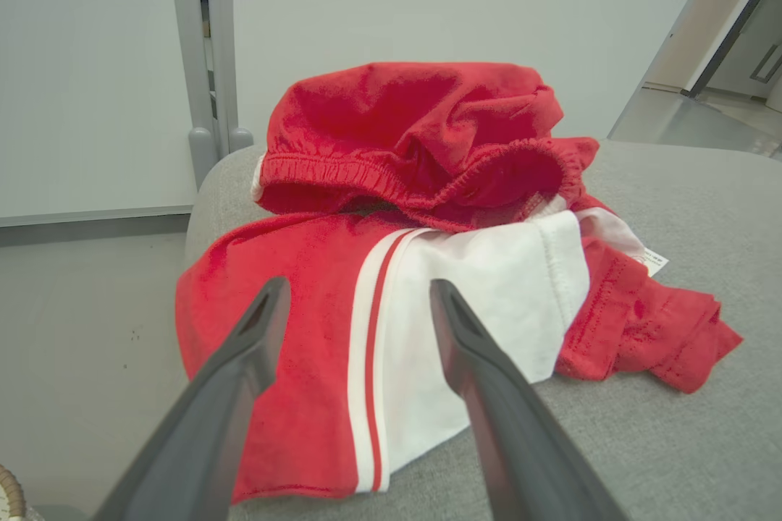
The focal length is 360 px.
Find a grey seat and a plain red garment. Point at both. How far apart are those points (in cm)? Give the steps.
Grey seat: pixel (699, 456), depth ≈ 16.6 cm
Plain red garment: pixel (419, 136), depth ≈ 17.6 cm
Difference across the image ≈ 21.0 cm
Depth difference = 17.6 − 16.6 = 1.0 cm
Straight-line distance = √(difference across the image² + depth difference²) = √(21.0² + 1.0²) = 21.0 cm
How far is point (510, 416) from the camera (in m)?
0.07
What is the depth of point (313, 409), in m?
0.14
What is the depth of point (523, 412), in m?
0.07
